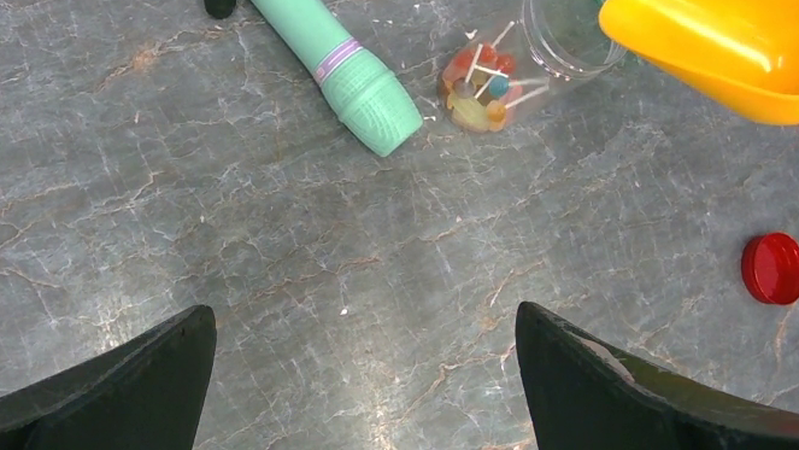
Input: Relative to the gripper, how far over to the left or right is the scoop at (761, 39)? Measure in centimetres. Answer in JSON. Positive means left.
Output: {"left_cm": -18.9}
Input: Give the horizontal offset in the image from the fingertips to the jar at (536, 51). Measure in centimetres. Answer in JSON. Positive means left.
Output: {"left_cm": -9.2}
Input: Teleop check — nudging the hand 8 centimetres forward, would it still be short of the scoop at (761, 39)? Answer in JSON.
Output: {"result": true}
